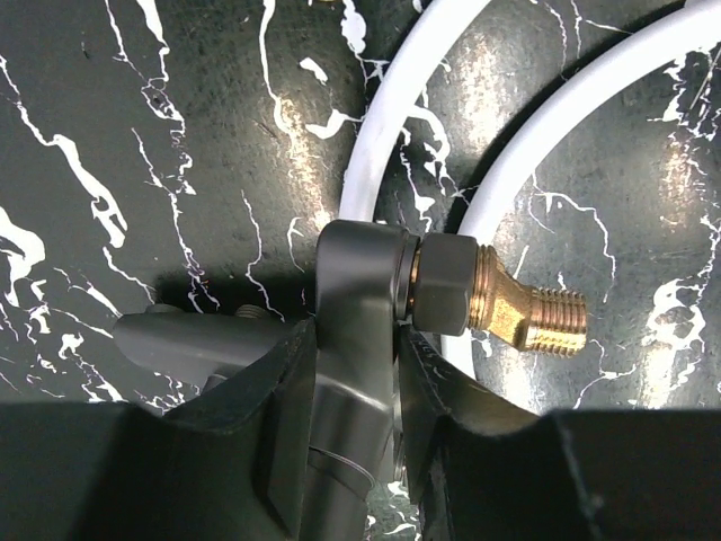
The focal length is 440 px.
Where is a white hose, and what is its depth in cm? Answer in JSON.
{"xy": [692, 28], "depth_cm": 14.5}
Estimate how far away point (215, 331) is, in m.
0.178
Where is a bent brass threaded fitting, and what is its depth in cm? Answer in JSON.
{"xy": [532, 318], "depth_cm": 11.9}
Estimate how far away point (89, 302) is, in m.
0.221
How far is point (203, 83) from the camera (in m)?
0.165
